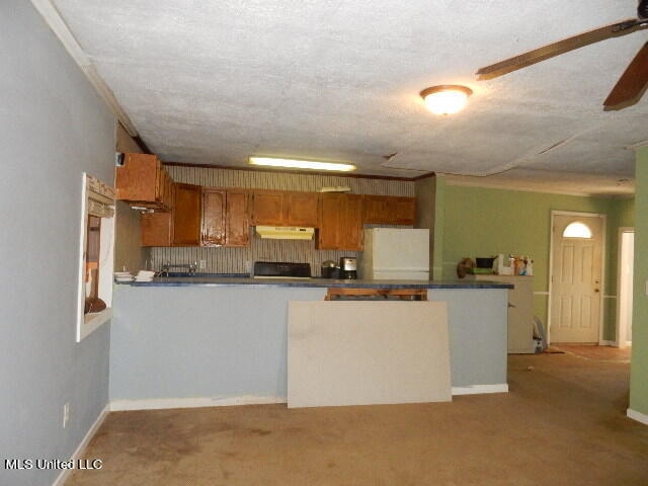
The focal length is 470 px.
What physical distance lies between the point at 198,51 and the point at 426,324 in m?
3.21

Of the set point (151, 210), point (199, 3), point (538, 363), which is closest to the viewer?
point (199, 3)

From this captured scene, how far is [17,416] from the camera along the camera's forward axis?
2.08 m

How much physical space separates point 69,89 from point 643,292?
15.5 feet

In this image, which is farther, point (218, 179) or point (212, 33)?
point (218, 179)

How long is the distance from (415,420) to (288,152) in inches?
122

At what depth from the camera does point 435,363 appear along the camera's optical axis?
455cm

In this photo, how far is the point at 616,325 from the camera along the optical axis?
25.4ft

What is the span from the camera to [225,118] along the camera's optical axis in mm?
3982

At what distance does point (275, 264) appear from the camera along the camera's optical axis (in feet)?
21.3

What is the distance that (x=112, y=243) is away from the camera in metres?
3.88

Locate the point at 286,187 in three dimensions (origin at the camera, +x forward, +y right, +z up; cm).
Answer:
(658, -53, 78)

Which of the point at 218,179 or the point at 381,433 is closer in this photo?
the point at 381,433

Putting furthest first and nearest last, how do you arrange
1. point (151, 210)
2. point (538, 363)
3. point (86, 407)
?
point (538, 363) > point (151, 210) > point (86, 407)

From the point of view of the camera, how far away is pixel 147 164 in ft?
13.1

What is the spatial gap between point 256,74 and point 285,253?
390 cm

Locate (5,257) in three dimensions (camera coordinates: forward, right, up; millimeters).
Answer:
(1902, -1294, -60)

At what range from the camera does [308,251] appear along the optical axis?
266 inches

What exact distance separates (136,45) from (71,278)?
1.40 m

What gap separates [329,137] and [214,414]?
2727 millimetres

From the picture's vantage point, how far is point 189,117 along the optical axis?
3.99 meters

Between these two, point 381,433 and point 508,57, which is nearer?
point 508,57

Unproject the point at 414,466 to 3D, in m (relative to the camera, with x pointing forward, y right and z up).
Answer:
(3.09, 0.60, -1.47)
